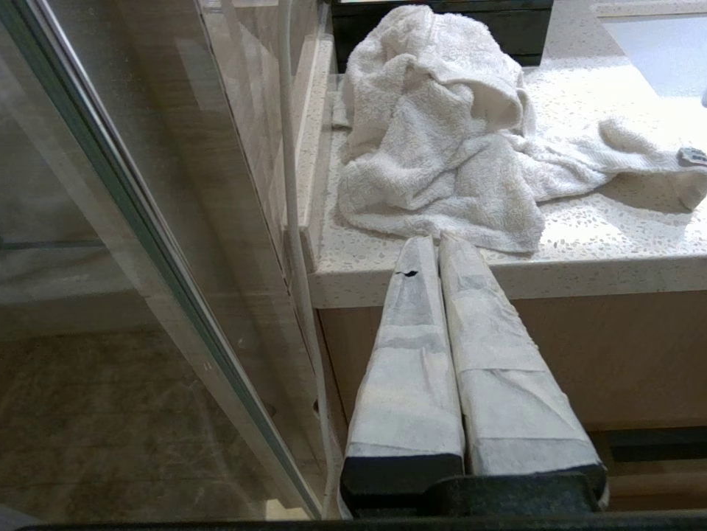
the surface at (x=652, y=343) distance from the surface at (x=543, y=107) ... 0.247 metres
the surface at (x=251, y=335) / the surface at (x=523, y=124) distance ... 0.261 metres
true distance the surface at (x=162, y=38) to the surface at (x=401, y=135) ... 0.187 metres
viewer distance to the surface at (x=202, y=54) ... 0.191 metres
